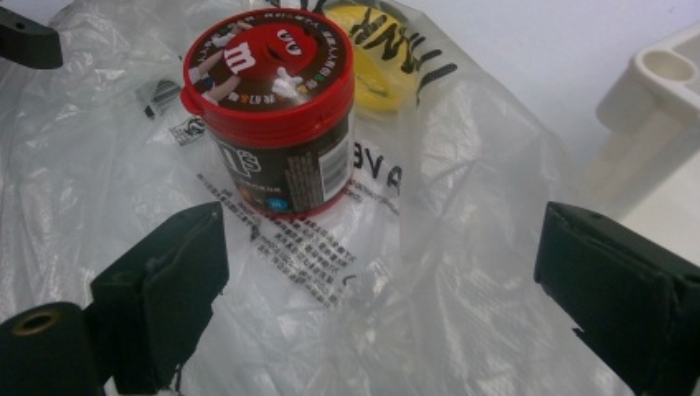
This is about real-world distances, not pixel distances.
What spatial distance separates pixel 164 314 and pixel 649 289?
3.36 inches

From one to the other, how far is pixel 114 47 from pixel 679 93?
0.26m

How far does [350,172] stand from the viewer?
184 millimetres

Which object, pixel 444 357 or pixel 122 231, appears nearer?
pixel 444 357

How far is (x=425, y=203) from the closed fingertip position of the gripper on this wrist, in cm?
2.5

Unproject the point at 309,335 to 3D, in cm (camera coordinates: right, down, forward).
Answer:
(-1.6, 5.5, 14.3)

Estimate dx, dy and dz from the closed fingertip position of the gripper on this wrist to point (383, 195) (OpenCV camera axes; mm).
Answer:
(9, -8, 70)

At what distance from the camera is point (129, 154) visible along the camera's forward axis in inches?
7.72

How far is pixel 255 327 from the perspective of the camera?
14.7 centimetres

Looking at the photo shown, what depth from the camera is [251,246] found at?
0.17 metres

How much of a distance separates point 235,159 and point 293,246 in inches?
1.98

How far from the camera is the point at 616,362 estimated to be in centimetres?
6.9

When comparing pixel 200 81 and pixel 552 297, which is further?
pixel 200 81

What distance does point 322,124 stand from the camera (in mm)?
132

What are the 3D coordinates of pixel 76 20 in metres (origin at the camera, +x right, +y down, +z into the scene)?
(-0.152, -0.099, 0.199)

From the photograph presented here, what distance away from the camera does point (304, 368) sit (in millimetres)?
134

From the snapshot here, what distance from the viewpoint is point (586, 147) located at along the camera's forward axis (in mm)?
205

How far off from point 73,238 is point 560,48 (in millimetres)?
307

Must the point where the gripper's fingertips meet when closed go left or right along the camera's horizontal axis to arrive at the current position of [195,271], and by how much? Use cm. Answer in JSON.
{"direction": "left", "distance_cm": 4.1}

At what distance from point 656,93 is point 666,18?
22.8 cm

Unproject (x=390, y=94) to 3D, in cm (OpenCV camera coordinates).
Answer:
(2.4, -6.1, 21.4)

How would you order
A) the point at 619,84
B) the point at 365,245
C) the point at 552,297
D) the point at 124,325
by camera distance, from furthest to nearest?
the point at 365,245 > the point at 619,84 > the point at 552,297 > the point at 124,325

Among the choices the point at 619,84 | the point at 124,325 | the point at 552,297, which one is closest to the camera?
the point at 124,325

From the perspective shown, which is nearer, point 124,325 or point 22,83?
point 124,325

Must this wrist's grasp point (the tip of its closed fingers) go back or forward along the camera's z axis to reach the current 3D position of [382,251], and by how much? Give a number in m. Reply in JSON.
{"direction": "forward", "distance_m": 0.052}

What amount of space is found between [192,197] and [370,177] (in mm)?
93

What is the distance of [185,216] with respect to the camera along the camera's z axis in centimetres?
8.3
